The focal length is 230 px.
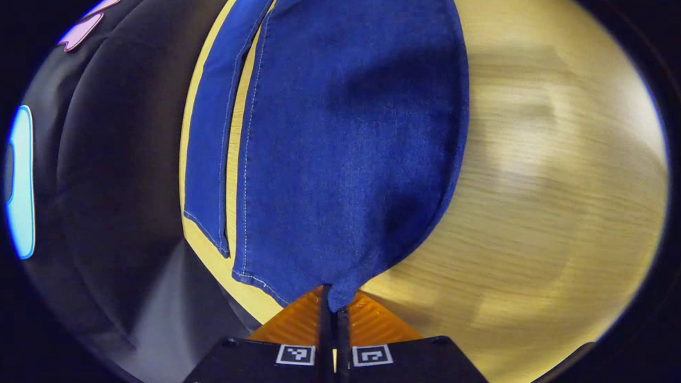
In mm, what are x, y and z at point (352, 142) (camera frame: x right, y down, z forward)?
(6, -28, 110)

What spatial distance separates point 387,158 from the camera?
0.099 meters

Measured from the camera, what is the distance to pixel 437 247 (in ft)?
0.300

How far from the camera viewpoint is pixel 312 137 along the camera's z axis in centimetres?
12.6

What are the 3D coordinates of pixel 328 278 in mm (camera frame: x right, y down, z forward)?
(-7, 61, 127)

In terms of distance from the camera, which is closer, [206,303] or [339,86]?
[339,86]

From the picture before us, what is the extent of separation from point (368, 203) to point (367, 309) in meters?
0.062

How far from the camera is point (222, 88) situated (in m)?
0.210

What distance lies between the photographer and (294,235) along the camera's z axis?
14.4cm

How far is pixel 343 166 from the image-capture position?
0.115 meters

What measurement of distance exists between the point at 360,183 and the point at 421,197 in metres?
0.032

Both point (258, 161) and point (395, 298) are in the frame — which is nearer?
point (395, 298)

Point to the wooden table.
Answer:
(558, 197)

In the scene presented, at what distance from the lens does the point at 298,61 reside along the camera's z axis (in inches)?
5.03

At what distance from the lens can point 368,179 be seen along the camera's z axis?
10.7 cm

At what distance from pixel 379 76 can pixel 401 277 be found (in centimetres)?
11.5

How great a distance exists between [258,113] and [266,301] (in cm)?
20.0
